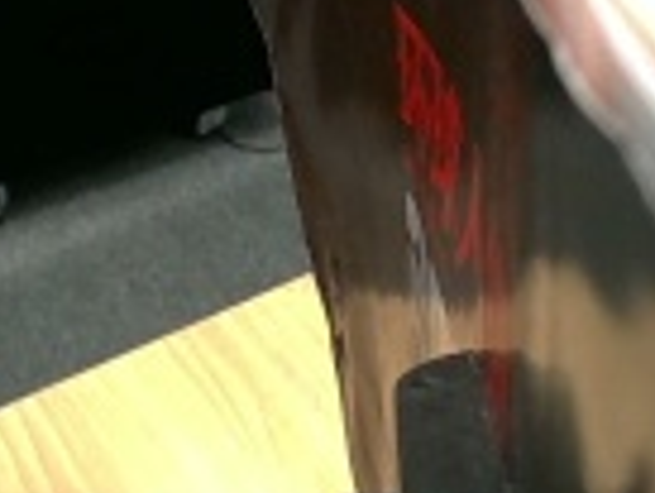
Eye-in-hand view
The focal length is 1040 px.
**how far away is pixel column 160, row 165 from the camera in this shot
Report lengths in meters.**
1.82 m from the camera.

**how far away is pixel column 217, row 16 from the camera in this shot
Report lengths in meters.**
1.65 m from the camera.

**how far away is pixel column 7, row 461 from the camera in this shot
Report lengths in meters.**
0.53 m from the camera.

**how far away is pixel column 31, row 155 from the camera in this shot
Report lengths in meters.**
1.61 m from the camera.

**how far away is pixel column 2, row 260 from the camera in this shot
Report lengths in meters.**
1.64 m from the camera.

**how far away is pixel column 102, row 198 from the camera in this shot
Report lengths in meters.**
1.76 m from the camera.

